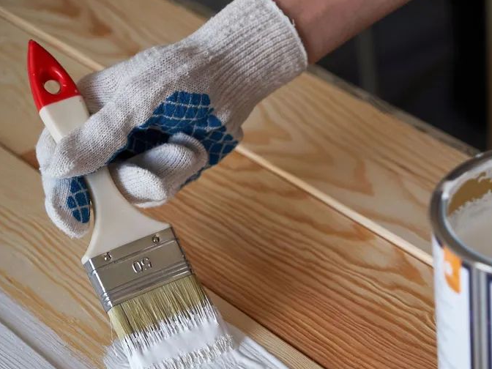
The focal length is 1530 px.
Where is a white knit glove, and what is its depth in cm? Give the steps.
Location: (170, 108)
Edges: (45, 204), (290, 23)
Size in the image = √((290 - 45)² + (204 - 23)²) = 305 px
True size ≈ 16.3 cm
Depth = focal length · true size / size in the image = 1530 · 16.3 / 305 = 81.8 cm
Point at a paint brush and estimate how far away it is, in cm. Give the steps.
Location: (132, 254)
Edges: (28, 43), (188, 367)
Size in the image = √((188 - 28)² + (367 - 43)²) = 361 px
True size ≈ 18.1 cm
Depth = focal length · true size / size in the image = 1530 · 18.1 / 361 = 76.7 cm
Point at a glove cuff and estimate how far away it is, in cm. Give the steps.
Location: (250, 47)
Edges: (232, 1), (269, 94)
Size in the image = √((269 - 232)² + (94 - 1)²) = 100 px
True size ≈ 5.5 cm
Depth = focal length · true size / size in the image = 1530 · 5.5 / 100 = 84.2 cm
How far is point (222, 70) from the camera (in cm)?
83.7
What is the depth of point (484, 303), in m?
0.61
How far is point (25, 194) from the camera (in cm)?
88.7
